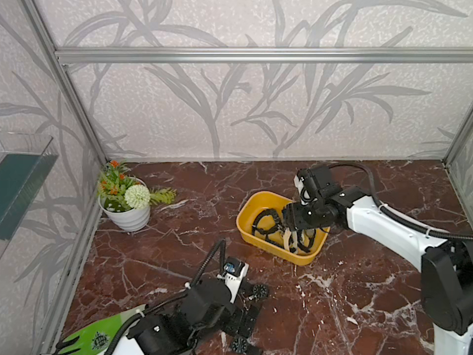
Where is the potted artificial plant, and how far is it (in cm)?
(124, 199), 94.1 cm
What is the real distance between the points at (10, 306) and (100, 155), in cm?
55.0
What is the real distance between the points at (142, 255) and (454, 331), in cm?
77.6
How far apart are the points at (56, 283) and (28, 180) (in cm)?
43.3
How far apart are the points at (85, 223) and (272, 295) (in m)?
0.630
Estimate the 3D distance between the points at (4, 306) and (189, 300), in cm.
51.0
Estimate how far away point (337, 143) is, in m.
1.233
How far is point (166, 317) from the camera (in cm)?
61.4
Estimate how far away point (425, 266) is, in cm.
51.8
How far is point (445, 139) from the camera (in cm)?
121.5
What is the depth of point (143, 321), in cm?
57.5
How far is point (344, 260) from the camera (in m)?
0.994
